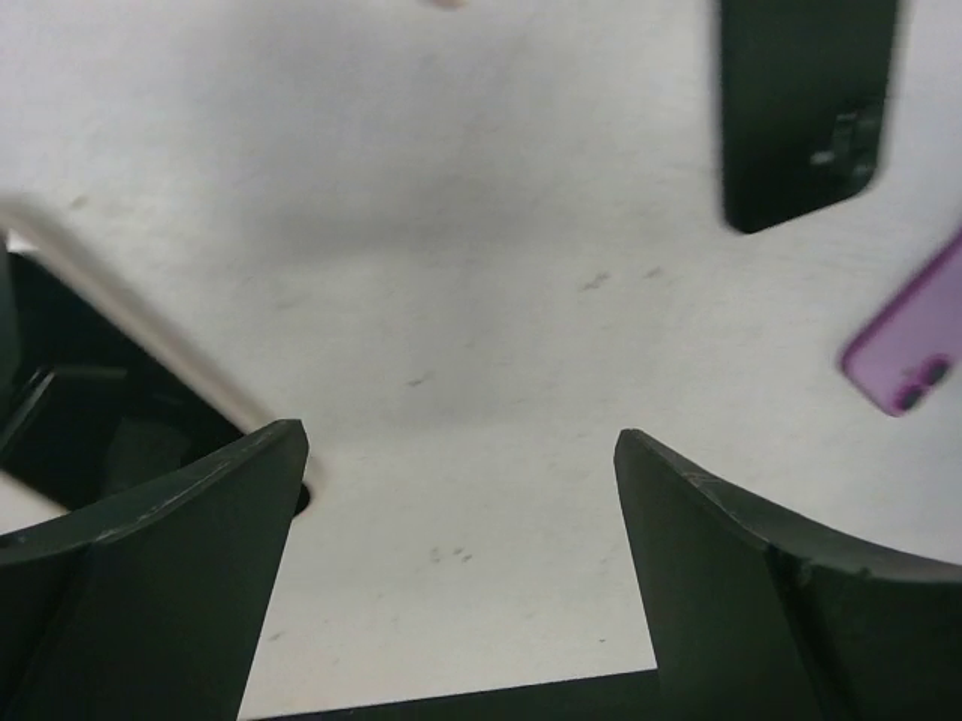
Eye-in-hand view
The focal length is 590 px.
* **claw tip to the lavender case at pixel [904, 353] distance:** 27 centimeters
